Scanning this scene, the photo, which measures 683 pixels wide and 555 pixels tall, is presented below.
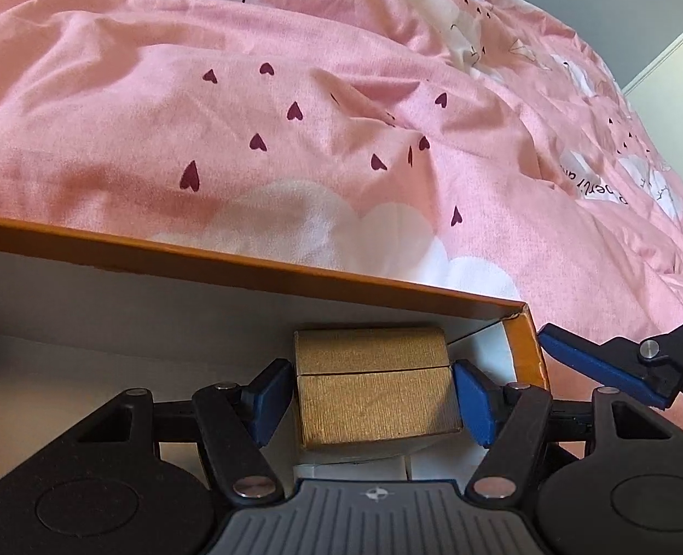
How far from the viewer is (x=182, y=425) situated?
0.089 metres

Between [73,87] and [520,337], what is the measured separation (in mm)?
271

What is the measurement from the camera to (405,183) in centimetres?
26.1

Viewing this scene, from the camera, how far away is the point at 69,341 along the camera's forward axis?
154mm

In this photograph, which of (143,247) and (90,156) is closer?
(143,247)

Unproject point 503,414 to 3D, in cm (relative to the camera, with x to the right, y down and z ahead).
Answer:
(4.2, 3.6, 9.8)

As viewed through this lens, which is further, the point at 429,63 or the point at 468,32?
the point at 468,32

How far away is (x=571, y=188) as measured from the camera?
438 mm

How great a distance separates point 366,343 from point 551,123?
0.520 metres

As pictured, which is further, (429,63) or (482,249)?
(429,63)

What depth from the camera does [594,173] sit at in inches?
18.80

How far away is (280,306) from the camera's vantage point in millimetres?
126

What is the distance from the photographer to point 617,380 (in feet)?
0.362

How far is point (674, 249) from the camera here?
40.5 centimetres

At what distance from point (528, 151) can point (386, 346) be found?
302 mm

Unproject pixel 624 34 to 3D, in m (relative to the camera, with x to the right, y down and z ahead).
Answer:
(1.482, -1.309, 1.497)

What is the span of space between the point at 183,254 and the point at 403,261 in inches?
6.66

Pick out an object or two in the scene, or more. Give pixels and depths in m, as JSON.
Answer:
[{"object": "gold gift box", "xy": [374, 383], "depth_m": 0.133}, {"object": "pink duvet", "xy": [319, 96], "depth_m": 0.245}, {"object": "orange-rimmed cardboard box", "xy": [243, 263], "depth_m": 0.102}]
